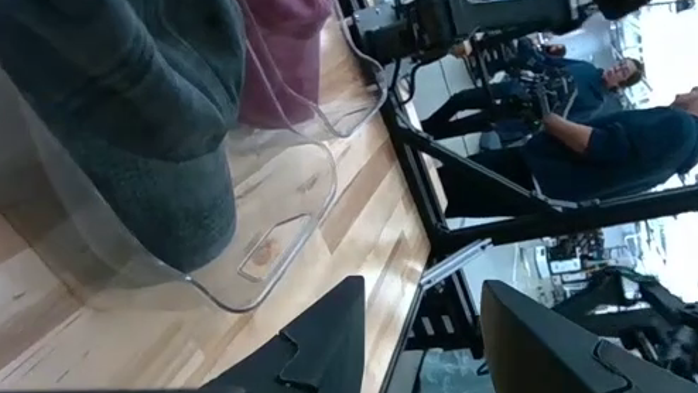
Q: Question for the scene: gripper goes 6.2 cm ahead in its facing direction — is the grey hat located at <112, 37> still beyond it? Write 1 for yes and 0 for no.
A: 1
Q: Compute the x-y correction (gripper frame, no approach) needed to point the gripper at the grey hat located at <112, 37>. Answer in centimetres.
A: left: 12.5 / up: 6.4
